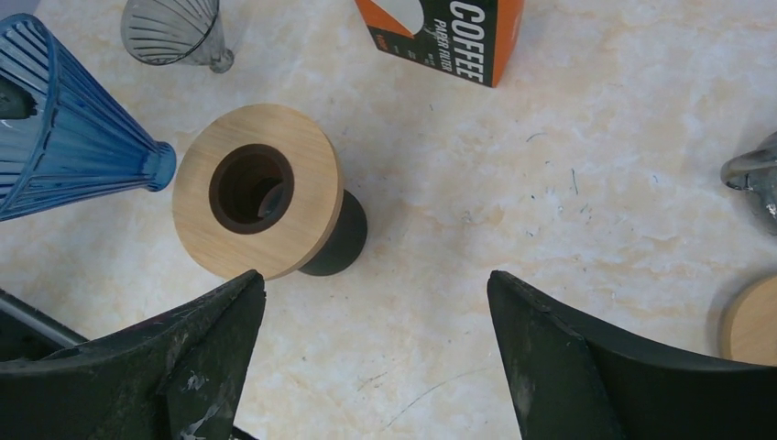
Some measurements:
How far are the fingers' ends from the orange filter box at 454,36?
257 mm
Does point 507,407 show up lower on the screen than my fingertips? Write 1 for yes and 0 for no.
1
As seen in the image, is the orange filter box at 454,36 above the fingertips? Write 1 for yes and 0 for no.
1
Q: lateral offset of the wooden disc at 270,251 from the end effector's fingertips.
70 mm to the left
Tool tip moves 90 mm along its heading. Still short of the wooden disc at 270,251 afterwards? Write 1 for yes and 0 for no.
0
